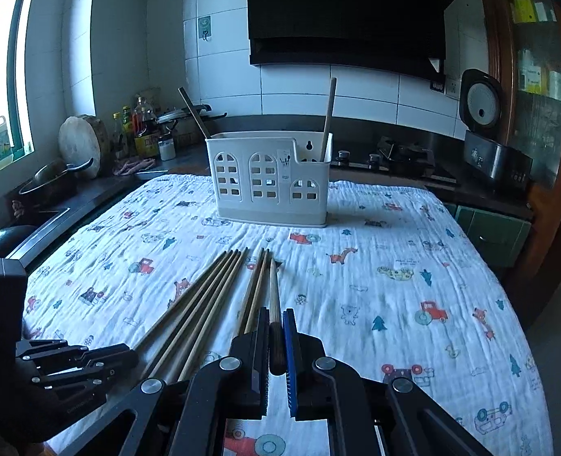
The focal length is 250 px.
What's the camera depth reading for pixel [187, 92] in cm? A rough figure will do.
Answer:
about 114 centimetres
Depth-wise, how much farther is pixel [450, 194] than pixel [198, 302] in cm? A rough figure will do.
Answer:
about 40 centimetres
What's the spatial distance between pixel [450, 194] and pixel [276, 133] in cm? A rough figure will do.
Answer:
about 61 centimetres
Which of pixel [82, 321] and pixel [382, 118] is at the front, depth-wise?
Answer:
pixel [82, 321]
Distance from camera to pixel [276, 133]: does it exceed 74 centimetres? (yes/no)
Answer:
no
